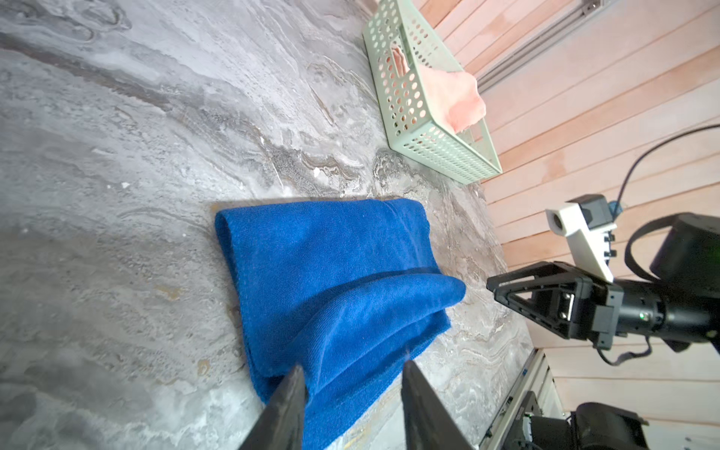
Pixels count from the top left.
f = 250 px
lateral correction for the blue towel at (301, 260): left
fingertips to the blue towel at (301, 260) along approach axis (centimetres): 11.7
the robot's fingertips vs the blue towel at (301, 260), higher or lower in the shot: lower
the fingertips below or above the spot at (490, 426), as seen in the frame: above
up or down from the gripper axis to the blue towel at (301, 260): down
